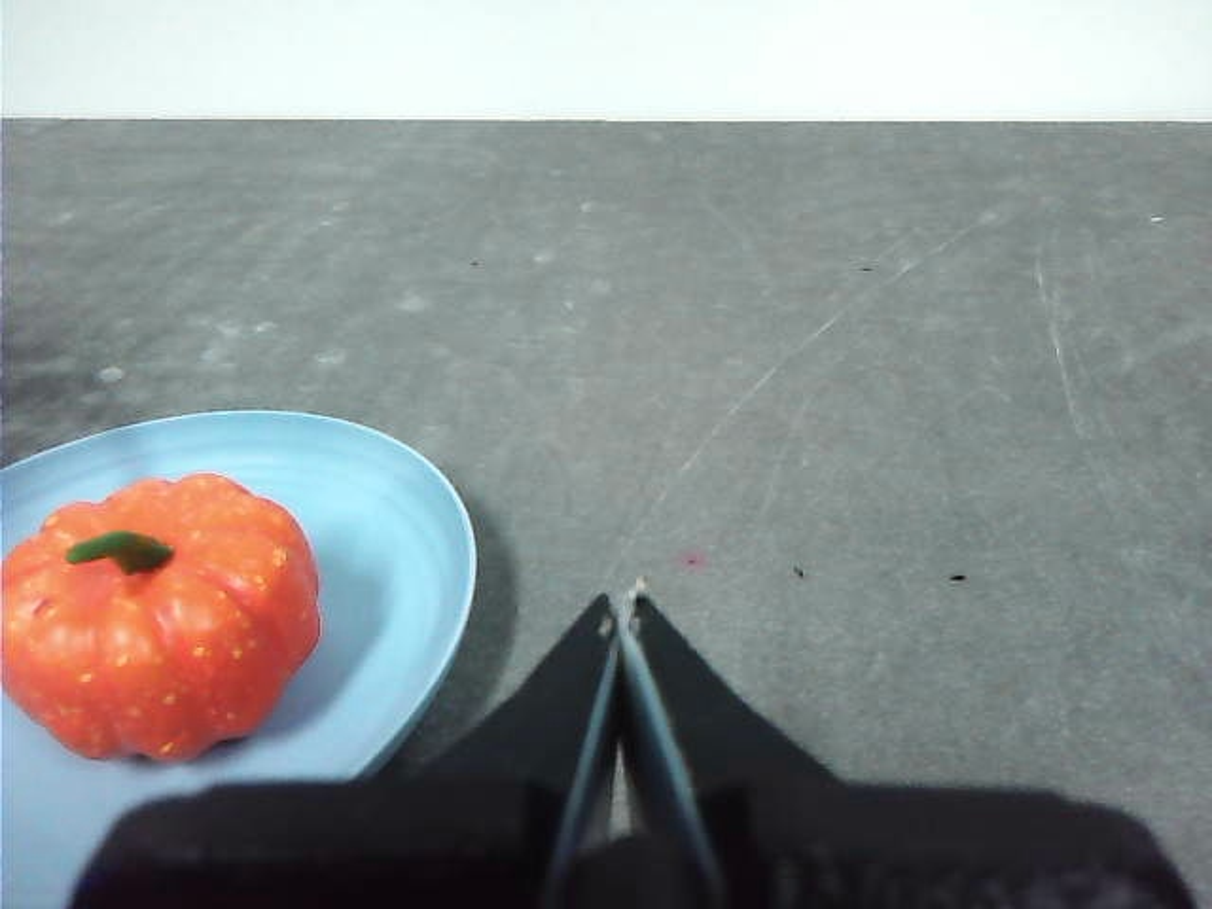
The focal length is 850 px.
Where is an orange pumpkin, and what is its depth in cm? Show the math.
Position in the image: (161, 614)
Edge pixels: (160, 480), (160, 760)
Size in pixels = 760 - 480 = 280 px
Actual size ≈ 7.6 cm
Depth = focal length × actual size / size in pixels = 850 × 7.6 / 280 = 23.1 cm
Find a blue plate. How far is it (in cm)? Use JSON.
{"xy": [385, 521], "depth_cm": 30.7}
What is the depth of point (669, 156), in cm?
63.9
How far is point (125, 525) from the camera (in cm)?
23.1
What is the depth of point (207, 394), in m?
0.386
